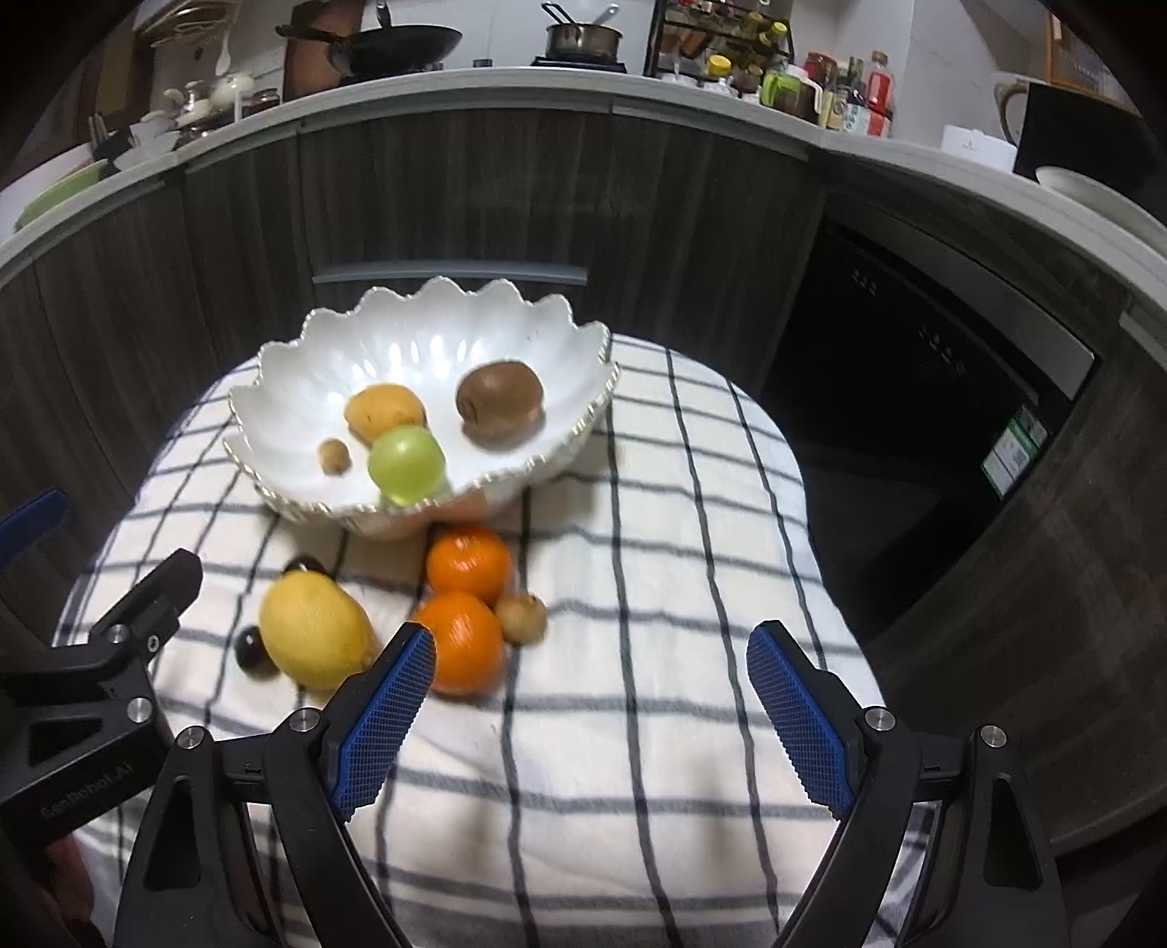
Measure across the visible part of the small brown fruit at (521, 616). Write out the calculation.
Physical span ≈ 2.7 cm
Edge pixels: (521, 593), (521, 645)
Apparent span = 645 - 593 = 52 px
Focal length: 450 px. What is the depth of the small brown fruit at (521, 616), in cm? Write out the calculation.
Distance = focal length * physical span / apparent span = 450 * 2.7 / 52 = 23.4 cm
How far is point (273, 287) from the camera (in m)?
0.733
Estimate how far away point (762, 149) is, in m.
0.561
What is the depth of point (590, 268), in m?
0.765
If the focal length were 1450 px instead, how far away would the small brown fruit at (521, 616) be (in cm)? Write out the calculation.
Distance = focal length * physical span / apparent span = 1450 * 2.7 / 52 = 75.3 cm
